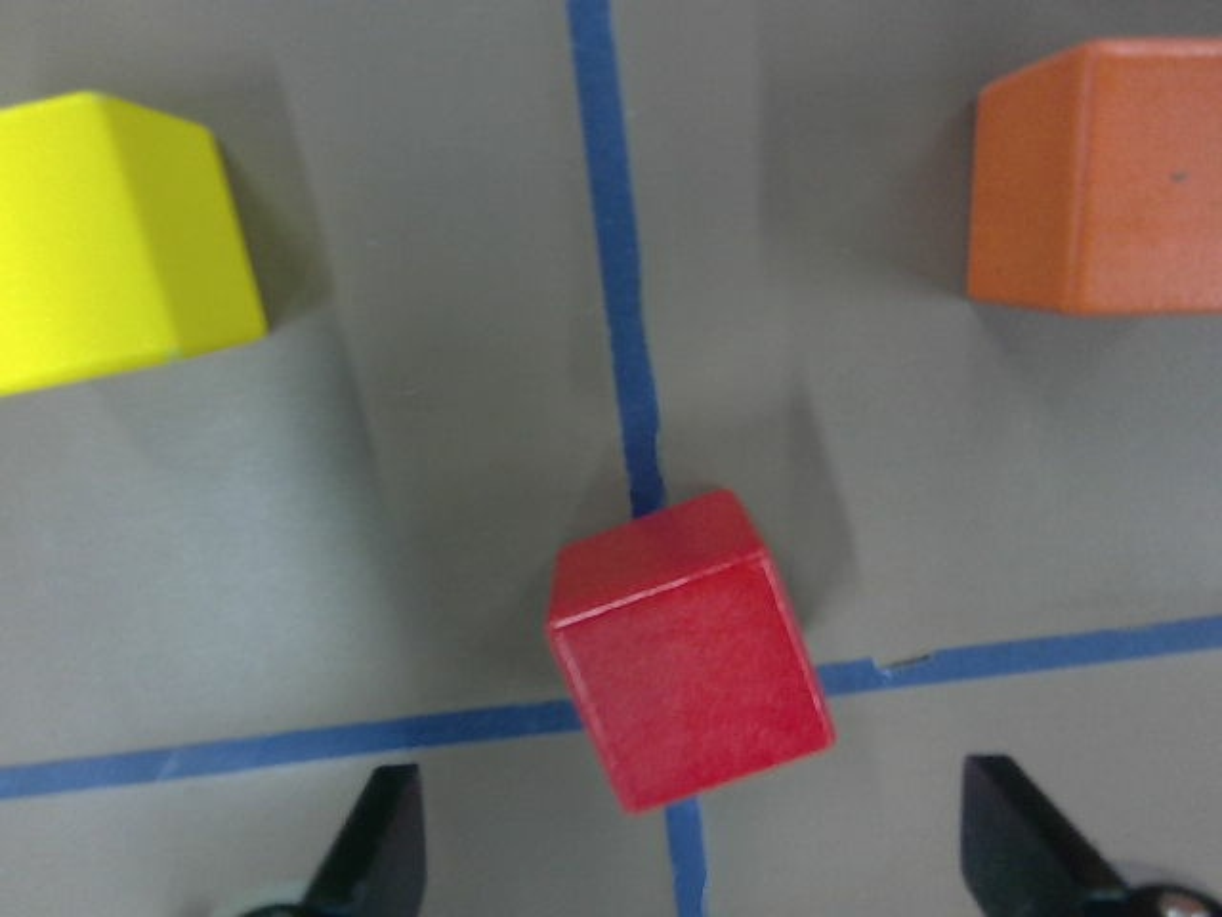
1. Can the hand, opened 10 cm, get around the red block near column 673, row 629?
Yes
